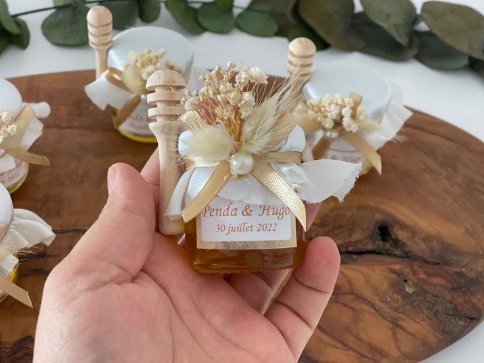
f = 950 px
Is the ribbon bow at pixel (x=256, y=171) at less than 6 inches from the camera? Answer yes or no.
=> no
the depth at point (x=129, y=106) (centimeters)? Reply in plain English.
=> Point (x=129, y=106) sits 51.4 centimeters from the camera.
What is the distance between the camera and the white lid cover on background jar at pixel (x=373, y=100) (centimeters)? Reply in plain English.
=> Looking through the camera, the white lid cover on background jar at pixel (x=373, y=100) is about 49.8 centimeters away.
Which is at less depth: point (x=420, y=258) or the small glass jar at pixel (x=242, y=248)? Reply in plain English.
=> Out of point (x=420, y=258) and the small glass jar at pixel (x=242, y=248), closest to the camera is the small glass jar at pixel (x=242, y=248).
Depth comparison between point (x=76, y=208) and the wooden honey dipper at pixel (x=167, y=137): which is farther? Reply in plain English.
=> Between point (x=76, y=208) and the wooden honey dipper at pixel (x=167, y=137), the one lying at greater depth is point (x=76, y=208).
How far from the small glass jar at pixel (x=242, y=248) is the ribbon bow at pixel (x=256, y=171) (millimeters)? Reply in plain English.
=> The small glass jar at pixel (x=242, y=248) lies at a distance from the ribbon bow at pixel (x=256, y=171) of about 32 millimeters.
